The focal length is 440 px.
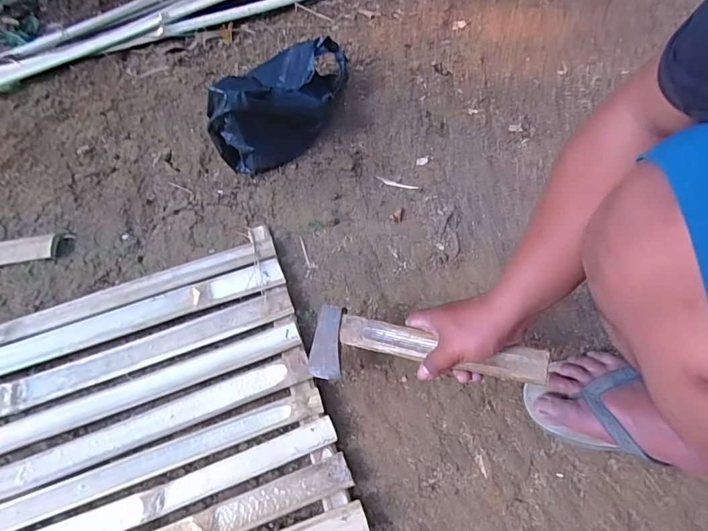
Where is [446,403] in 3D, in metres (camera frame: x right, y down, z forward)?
(0.117, 0.175, 0.560)

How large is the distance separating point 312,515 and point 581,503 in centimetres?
30.3

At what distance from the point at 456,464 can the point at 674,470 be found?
0.24 meters

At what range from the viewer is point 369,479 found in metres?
0.52

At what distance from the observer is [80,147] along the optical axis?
85.2 centimetres

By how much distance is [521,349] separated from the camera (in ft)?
1.53

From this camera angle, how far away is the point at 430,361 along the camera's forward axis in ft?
1.60

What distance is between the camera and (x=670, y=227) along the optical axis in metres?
0.22

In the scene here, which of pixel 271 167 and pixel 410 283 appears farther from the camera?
pixel 271 167

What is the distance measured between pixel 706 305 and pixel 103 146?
0.94 metres

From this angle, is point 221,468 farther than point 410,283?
No

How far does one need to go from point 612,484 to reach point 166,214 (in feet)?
2.44

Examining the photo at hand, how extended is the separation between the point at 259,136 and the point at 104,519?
1.822ft

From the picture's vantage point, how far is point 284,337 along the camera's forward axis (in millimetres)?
599

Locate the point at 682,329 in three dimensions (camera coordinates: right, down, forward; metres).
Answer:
(0.170, 0.033, 0.228)

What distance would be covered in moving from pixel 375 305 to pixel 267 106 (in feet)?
1.13

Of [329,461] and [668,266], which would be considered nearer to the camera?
[668,266]

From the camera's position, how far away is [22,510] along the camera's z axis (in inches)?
20.35

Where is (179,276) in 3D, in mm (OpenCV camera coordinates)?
(-262, 17, 663)

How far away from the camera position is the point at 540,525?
0.49 m

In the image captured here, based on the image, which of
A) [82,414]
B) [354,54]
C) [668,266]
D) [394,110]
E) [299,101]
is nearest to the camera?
[668,266]

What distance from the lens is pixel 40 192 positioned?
801mm

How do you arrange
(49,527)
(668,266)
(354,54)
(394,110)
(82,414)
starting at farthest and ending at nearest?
(354,54), (394,110), (82,414), (49,527), (668,266)
